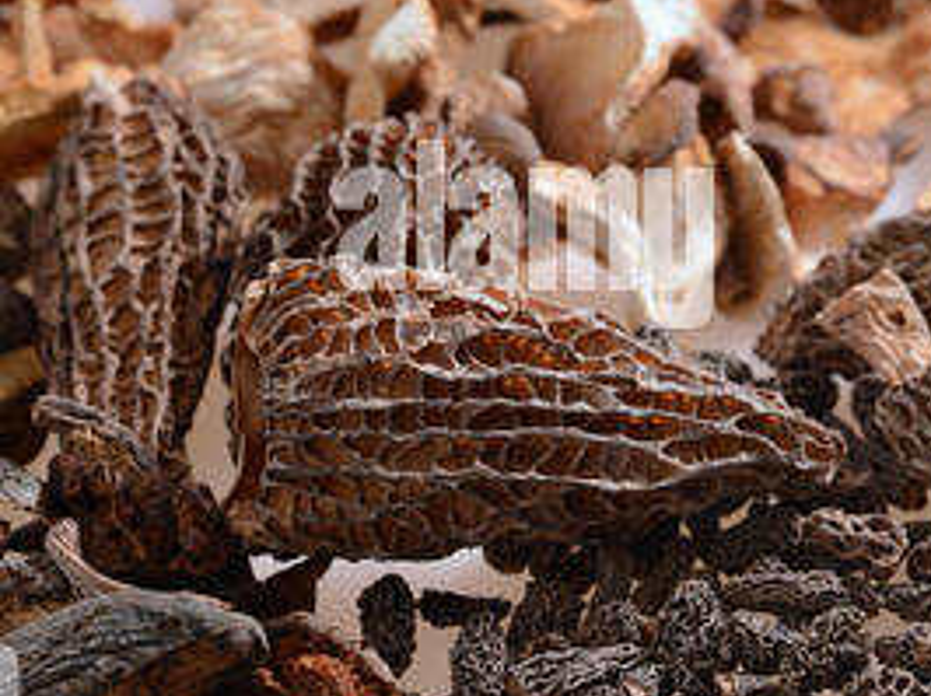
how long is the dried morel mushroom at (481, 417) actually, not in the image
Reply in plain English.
2.6 in or so.

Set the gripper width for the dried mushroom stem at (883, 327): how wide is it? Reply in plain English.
I'd estimate 0.4 in.

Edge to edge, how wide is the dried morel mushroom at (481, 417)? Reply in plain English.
It measures about 1.1 in.

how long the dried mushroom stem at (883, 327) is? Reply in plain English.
Maybe 0.5 in.

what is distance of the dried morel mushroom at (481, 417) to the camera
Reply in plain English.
Looks like 12.1 in.

